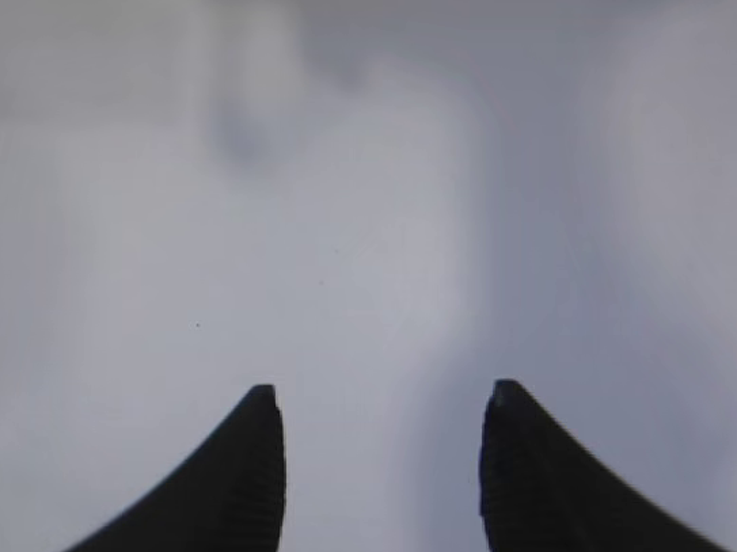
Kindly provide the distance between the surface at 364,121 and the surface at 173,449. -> about 0.170 m
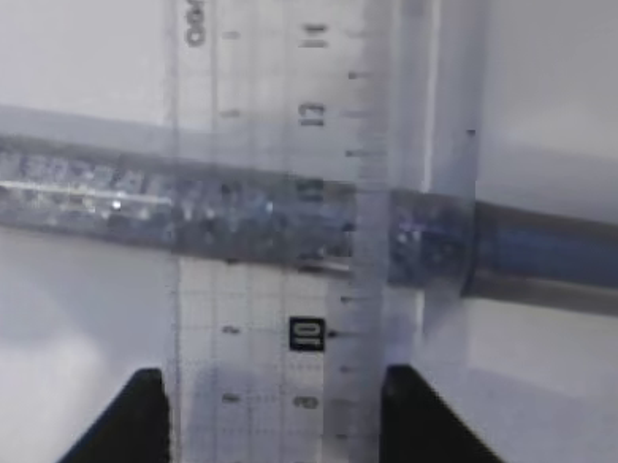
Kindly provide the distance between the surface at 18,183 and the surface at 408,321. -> about 0.061 m
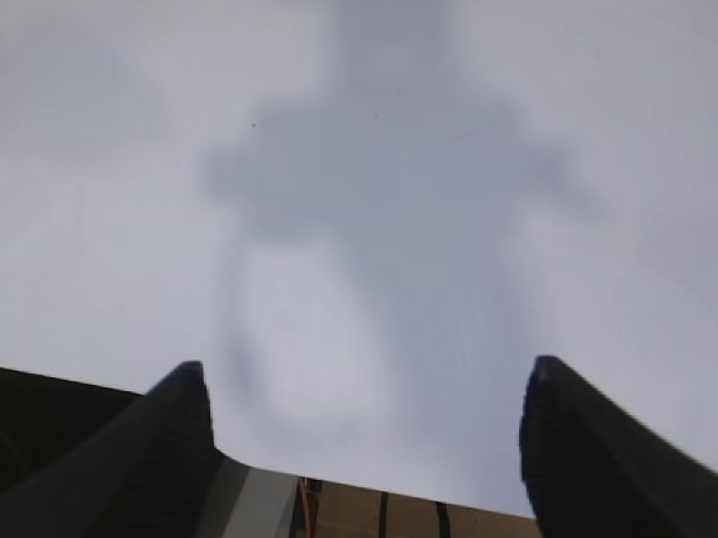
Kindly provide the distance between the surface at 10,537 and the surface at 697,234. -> about 0.300 m
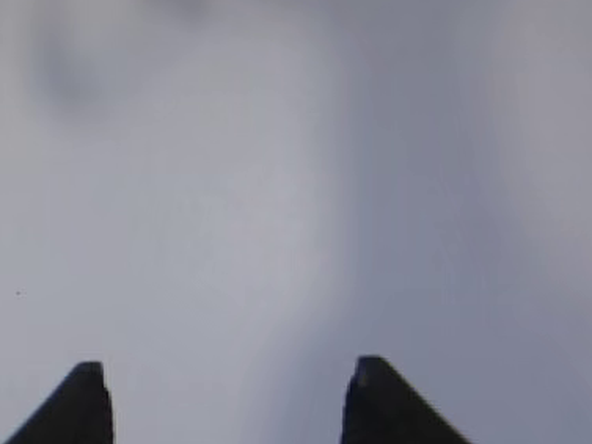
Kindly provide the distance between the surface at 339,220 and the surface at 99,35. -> about 0.099 m
